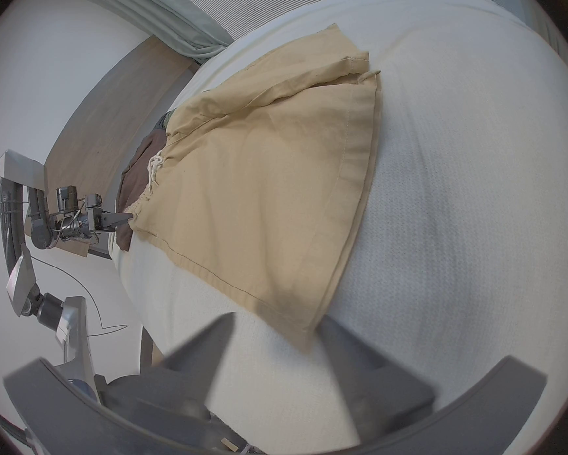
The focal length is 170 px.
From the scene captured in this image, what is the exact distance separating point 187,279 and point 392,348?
19.3 centimetres

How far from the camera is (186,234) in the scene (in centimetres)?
19.3

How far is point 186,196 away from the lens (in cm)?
21.2

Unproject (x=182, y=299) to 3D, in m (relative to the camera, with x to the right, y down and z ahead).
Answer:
(-0.112, 0.081, 0.162)

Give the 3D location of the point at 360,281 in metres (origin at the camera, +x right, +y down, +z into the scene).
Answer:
(0.043, 0.030, 0.089)

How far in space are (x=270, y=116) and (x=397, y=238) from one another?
0.590 ft

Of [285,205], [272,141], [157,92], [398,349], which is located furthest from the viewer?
[157,92]

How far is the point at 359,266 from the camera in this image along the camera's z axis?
0.092 metres

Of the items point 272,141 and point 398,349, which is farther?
point 272,141

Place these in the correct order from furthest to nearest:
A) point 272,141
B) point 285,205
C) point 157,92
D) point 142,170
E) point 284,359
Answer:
point 157,92, point 142,170, point 272,141, point 285,205, point 284,359

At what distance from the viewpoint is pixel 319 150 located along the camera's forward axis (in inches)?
5.20

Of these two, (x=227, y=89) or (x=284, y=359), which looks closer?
(x=284, y=359)

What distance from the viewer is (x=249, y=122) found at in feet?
0.663

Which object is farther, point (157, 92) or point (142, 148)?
point (157, 92)

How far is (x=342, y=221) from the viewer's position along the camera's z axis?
4.16 inches

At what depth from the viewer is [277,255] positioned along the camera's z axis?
4.78 inches

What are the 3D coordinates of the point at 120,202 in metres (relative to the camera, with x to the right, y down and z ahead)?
(-0.532, -0.084, 0.409)

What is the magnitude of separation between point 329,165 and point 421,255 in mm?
86

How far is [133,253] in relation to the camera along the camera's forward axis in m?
0.309

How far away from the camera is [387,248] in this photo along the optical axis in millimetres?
87

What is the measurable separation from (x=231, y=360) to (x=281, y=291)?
7.4cm

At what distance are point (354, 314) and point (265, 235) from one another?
83 millimetres

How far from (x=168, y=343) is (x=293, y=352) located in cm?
17.7
